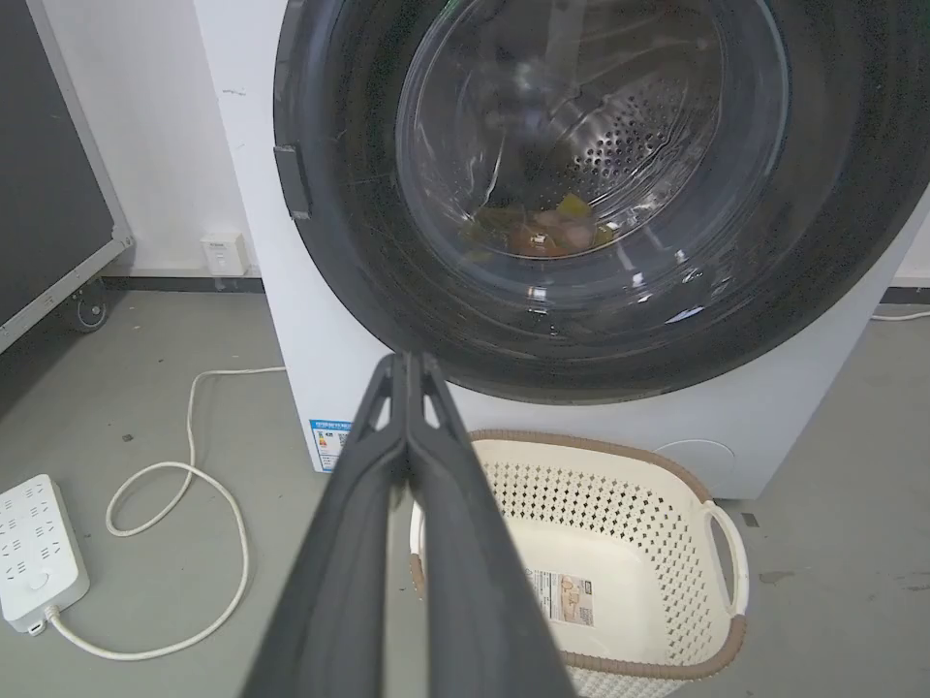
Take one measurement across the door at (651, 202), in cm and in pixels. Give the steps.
Real size: about 49.5 cm
Endpoints: (286, 202), (917, 202)
Apparent size = 917 - 286 = 631 px
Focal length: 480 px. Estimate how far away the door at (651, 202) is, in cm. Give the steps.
Depth = focal length * real size / apparent size = 480 * 49.5 / 631 = 37.7 cm
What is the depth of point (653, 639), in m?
0.518
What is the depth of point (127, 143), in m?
1.034
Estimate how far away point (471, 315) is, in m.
0.480
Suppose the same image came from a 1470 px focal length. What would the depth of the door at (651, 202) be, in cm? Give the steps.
Depth = focal length * real size / apparent size = 1470 * 49.5 / 631 = 115.3 cm
